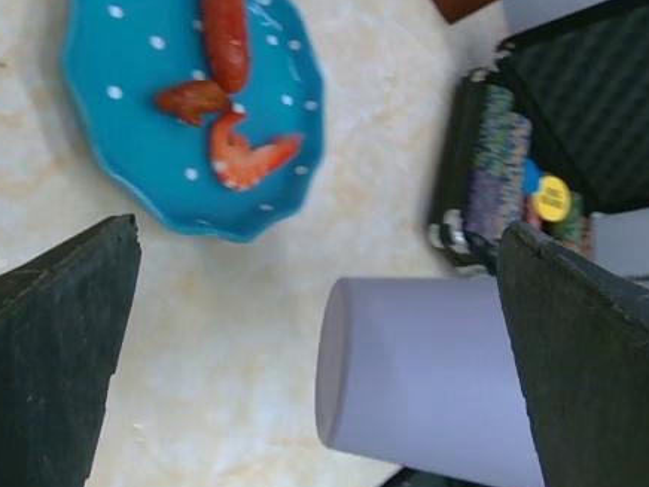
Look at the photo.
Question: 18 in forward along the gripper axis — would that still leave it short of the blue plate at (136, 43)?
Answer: Nope.

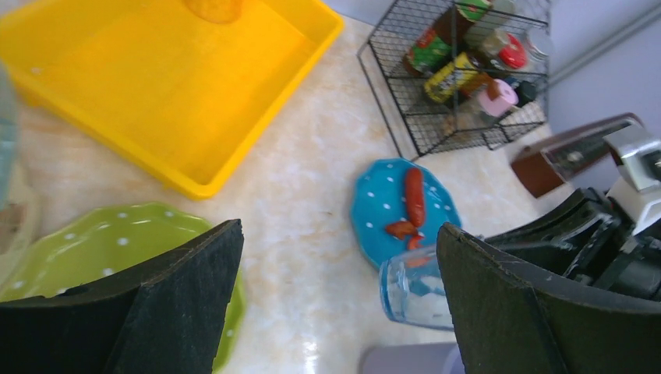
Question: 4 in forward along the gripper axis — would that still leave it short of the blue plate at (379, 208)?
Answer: Yep.

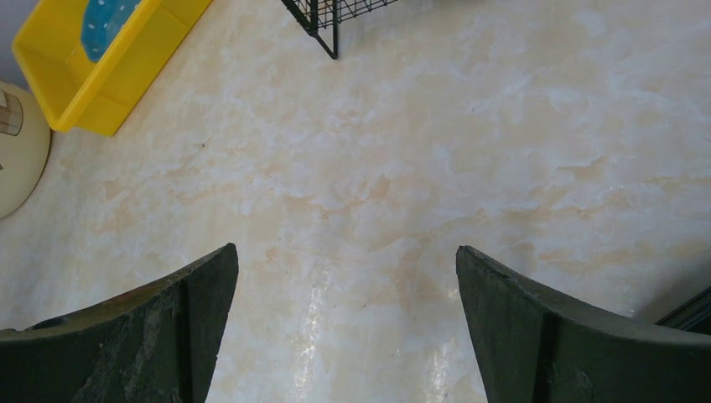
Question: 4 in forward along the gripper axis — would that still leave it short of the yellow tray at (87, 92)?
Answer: Yep.

